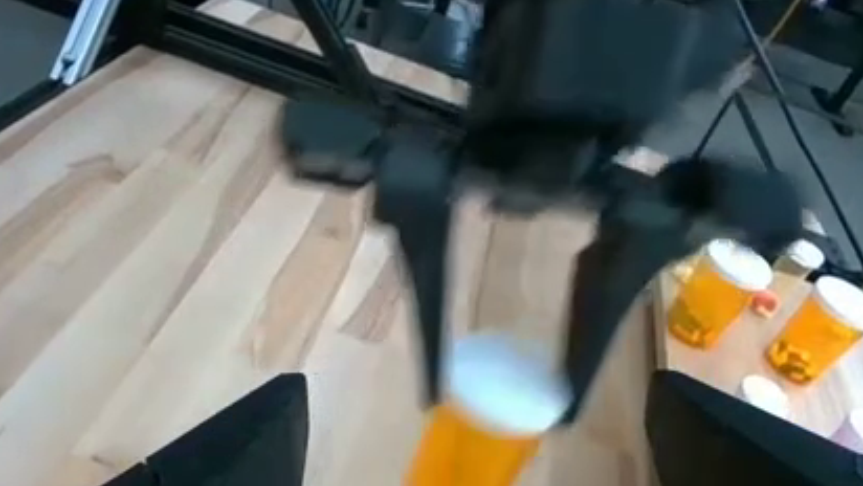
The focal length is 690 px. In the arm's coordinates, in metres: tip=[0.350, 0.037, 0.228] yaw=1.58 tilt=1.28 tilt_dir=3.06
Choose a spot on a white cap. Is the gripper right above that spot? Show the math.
White cap: pixel (501, 380)
Going straight down, the gripper lands: below the image
Gap right in the image ~ 0.037 m
Gap up in the image ~ 0.090 m
Image right, in the arm's axes = (cos(yaw), sin(yaw)) = (cos(1.58), sin(1.58)) = (-0.009, 1.000)
Image up, in the arm's axes = (-sin(yaw), cos(yaw)) = (-1.000, -0.009)
Move = gap right * image right + gap up * image up = 0.037 * (-0.009, 1.000) + 0.090 * (-1.000, -0.009) = (-0.090, 0.036) m
Target = tip + move = (0.350, 0.037) + (-0.090, 0.036) = (0.260, 0.073) m
Distance to move = sqrt((-0.090)**2 + 0.036**2) = 0.097 m
Lined up (within 0.02 m)? 0.097 >= 0.02, so no
